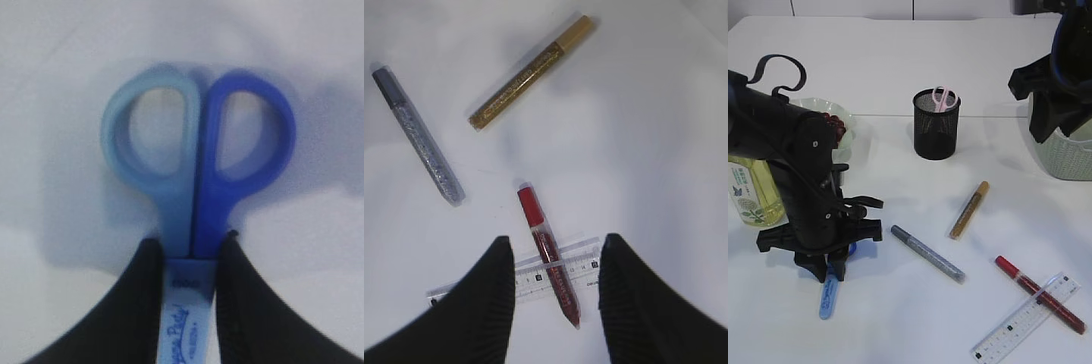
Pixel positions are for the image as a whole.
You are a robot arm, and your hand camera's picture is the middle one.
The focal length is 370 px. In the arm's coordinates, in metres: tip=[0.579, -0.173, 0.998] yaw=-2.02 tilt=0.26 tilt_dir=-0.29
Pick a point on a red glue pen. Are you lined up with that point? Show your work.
Red glue pen: pixel (541, 236)
Going straight down, the gripper lands at: (560, 156)
Error right in the image ≈ -0.017 m
Error up in the image ≈ -0.067 m
Image right, in the arm's axes = (cos(yaw), sin(yaw)) = (cos(-2.02), sin(-2.02)) = (-0.434, -0.901)
Image up, in the arm's axes = (-sin(yaw), cos(yaw)) = (0.901, -0.434)
Move = error right × image right + error up × image up = -0.017 × (-0.434, -0.901) + (-0.067) × (0.901, -0.434) = (-0.053, 0.044) m
Goal = tip + move = (0.579, -0.173) + (-0.053, 0.044) = (0.526, -0.129) m
Distance to move = √((-0.053)² + 0.044²) = 0.069 m
Lined up (within 0.02 m)? 0.069 ≥ 0.02, so no
